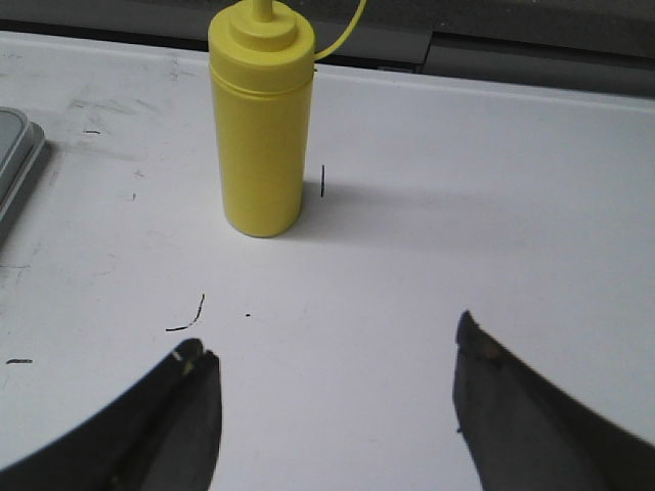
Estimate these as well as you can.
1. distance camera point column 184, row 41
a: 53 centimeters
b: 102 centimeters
a: 53 centimeters
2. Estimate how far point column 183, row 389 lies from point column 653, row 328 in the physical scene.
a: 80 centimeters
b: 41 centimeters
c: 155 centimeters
b: 41 centimeters
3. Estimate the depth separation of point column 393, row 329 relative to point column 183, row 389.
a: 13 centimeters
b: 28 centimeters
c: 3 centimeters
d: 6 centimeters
b: 28 centimeters
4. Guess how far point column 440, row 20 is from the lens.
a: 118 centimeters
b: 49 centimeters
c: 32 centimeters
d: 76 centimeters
b: 49 centimeters
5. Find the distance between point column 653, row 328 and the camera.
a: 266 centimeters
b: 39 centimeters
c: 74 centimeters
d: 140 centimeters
b: 39 centimeters
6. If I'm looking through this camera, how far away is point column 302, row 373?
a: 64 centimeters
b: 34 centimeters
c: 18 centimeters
b: 34 centimeters
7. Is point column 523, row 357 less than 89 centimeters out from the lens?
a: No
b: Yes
b: Yes
